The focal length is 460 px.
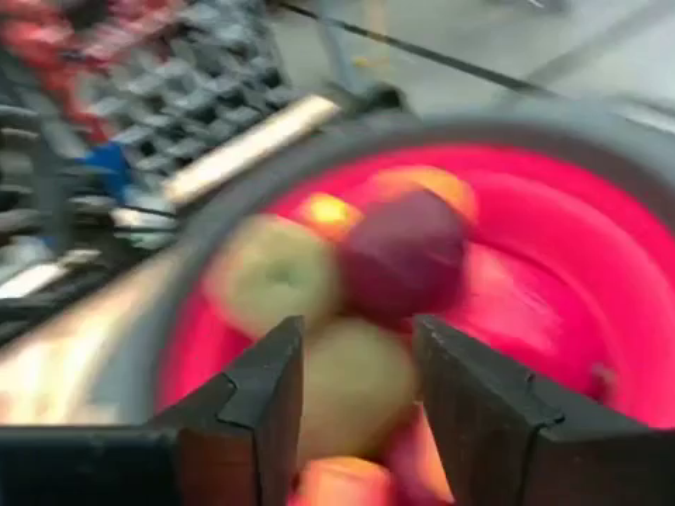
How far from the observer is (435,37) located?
2.991 m

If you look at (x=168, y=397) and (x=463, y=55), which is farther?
(x=463, y=55)

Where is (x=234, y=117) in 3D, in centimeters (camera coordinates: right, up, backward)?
(-52.1, 68.0, -225.5)

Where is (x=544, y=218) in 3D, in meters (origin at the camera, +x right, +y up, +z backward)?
(0.085, 0.014, -0.191)

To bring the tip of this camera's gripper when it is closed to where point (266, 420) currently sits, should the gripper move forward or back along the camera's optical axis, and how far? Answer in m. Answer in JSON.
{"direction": "back", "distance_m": 0.046}

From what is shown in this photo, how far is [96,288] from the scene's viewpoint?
1.984 feet

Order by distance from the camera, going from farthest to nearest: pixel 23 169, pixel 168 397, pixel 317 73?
pixel 317 73
pixel 23 169
pixel 168 397

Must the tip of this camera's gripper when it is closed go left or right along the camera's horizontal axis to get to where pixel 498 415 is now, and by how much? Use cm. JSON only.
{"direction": "right", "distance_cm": 1.9}

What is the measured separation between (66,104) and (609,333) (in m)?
2.534

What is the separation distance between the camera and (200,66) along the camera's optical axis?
2077 mm

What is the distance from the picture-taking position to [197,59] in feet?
6.755

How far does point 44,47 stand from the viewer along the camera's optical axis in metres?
1.888

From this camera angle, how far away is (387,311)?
0.156 meters

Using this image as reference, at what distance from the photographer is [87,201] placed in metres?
0.340

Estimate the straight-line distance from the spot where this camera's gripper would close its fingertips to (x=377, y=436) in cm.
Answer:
5.8

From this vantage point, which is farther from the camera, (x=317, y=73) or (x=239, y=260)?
(x=317, y=73)

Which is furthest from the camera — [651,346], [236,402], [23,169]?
[23,169]

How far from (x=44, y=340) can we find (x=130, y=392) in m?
0.523

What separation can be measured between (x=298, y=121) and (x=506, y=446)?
71.4 cm

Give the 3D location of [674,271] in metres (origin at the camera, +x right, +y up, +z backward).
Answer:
(0.101, -0.006, -0.141)

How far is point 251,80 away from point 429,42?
1376 millimetres

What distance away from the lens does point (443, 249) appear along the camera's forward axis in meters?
0.145

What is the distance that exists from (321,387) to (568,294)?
9.7 cm

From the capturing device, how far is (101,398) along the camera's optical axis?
0.158 metres

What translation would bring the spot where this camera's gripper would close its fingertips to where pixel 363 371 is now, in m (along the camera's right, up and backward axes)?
(0.004, -0.021, -0.044)

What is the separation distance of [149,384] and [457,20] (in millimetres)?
3398

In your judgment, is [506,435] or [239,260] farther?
[239,260]
